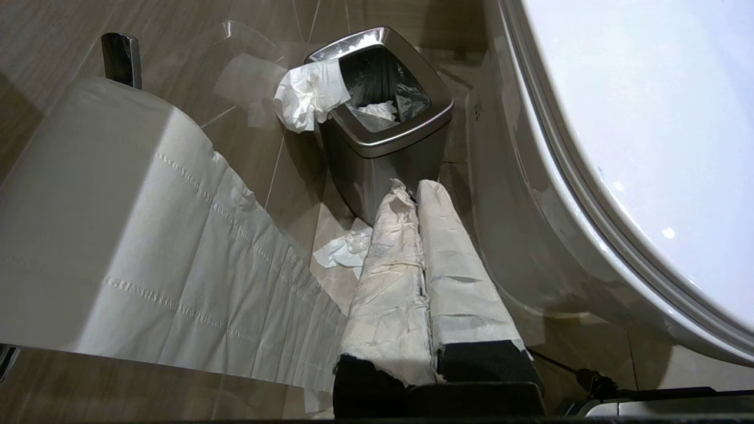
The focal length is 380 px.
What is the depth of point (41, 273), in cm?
12.7
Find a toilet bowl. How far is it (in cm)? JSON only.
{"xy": [611, 99], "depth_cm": 35.2}
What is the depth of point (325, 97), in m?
0.555
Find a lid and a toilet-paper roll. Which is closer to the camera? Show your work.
Lid: pixel (645, 71), depth: about 36.5 cm
Toilet-paper roll: pixel (155, 274), depth: about 15.5 cm
Compare the depths: 15.5 < 36.5
Closer to the camera: toilet-paper roll
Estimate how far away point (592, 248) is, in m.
0.334
